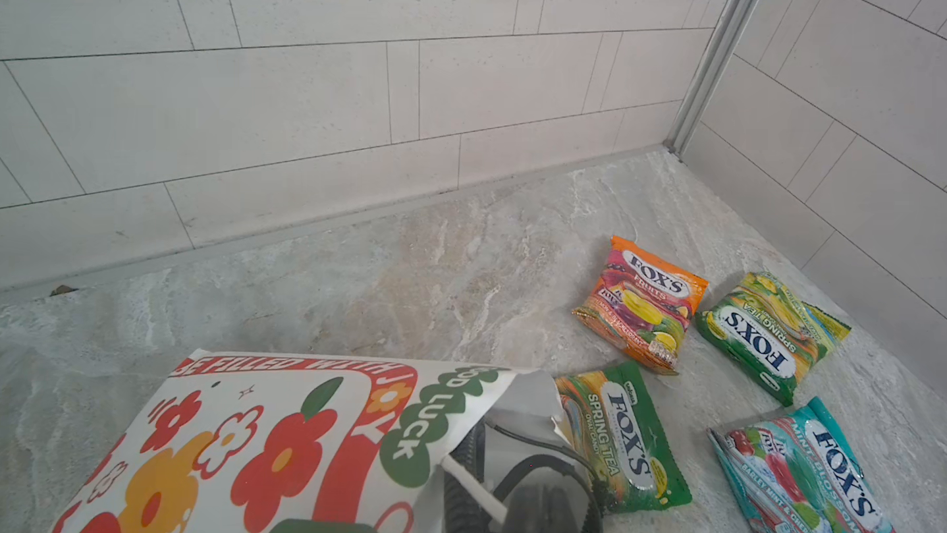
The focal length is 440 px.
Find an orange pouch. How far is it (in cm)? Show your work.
Location: (642, 304)
Edge pixels: (597, 283), (686, 329)
Size in pixels = sqrt((686 - 597)**2 + (329 - 283)**2) = 100 px
True size ~ 12.0 cm
Distance = focal length * true size / size in pixels = 440 * 12.0 / 100 = 52.8 cm
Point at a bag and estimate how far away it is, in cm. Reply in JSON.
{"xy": [774, 332], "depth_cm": 55.2}
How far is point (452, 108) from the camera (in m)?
0.577
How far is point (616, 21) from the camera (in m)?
0.626
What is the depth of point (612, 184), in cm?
72.5
